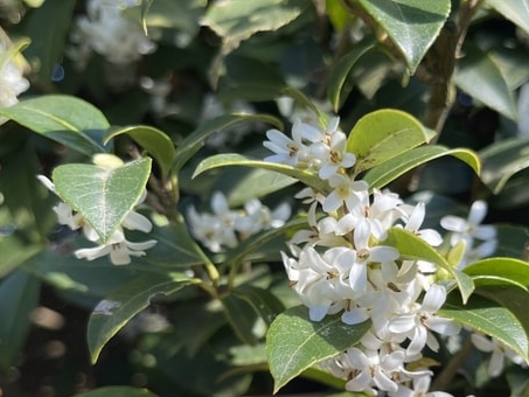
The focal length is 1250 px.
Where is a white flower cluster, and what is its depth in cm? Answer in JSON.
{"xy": [374, 276], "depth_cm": 30.4}
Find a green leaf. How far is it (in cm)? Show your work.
Position in the image: (260, 165)
Edge pixels: (203, 159), (326, 182)
Size in the image = √((326 - 203)² + (182 - 159)²) = 125 px
True size ≈ 3.1 cm
Distance = focal length · true size / size in the image = 1250 · 3.1 / 125 = 31.0 cm
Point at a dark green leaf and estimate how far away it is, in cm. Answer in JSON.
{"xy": [405, 19], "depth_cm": 31.6}
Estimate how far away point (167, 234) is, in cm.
36.3
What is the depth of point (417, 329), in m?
0.308
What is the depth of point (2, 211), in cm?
46.2
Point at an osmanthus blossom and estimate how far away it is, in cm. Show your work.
Position in the image: (116, 238)
Edge pixels: (37, 178), (145, 251)
Size in the image = √((145 - 37)² + (251 - 178)²) = 130 px
True size ≈ 3.5 cm
Distance = focal length · true size / size in the image = 1250 · 3.5 / 130 = 33.7 cm
